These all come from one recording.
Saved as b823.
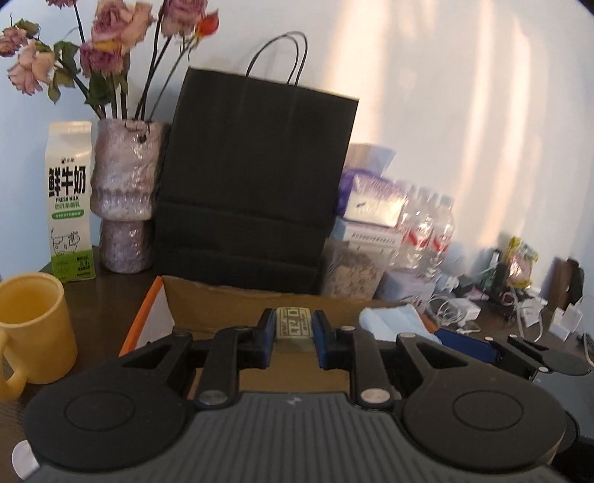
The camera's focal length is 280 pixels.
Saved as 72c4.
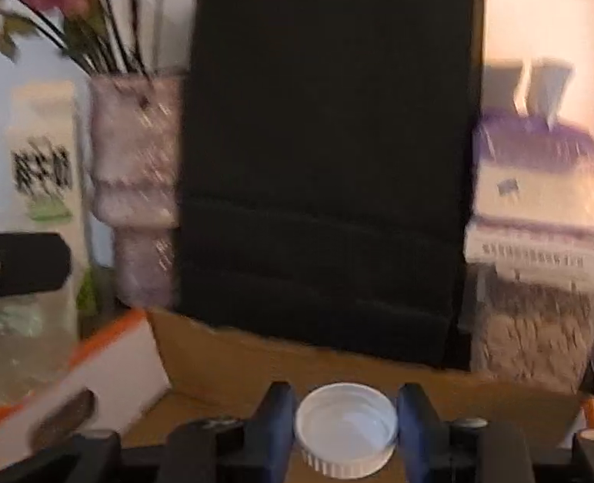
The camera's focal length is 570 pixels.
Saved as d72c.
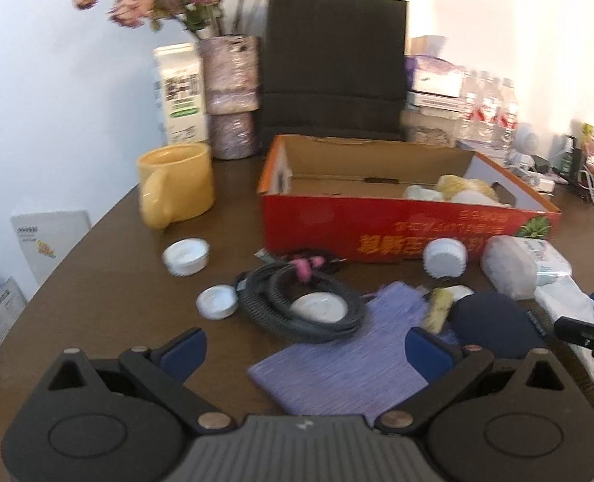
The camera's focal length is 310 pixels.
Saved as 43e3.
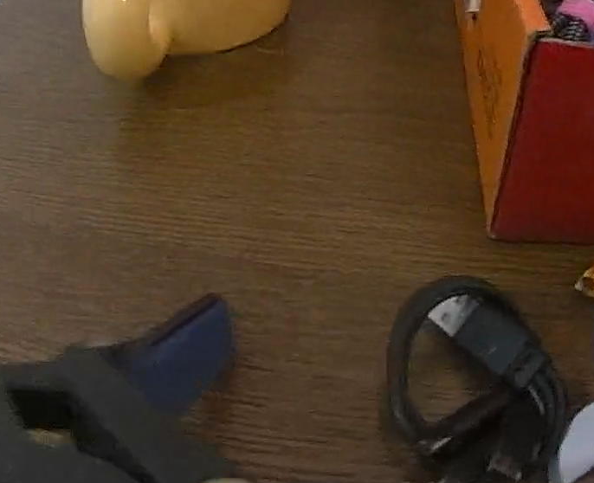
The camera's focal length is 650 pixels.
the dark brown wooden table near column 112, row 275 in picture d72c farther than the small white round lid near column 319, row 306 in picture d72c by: 5 cm
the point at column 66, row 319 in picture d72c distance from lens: 22 cm
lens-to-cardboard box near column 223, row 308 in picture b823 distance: 31 cm
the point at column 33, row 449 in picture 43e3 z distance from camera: 7 cm
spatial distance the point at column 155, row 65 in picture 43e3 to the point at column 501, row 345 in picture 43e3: 16 cm
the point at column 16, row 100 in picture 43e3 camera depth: 25 cm
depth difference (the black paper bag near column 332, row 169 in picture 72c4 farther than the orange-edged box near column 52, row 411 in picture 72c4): 13 cm
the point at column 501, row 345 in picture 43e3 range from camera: 15 cm
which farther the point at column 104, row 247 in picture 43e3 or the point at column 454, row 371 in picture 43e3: the point at column 104, row 247 in picture 43e3
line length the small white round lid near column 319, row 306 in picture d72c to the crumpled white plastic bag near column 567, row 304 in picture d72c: 22 cm
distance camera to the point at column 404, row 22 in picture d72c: 43 cm
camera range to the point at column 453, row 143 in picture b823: 53 cm
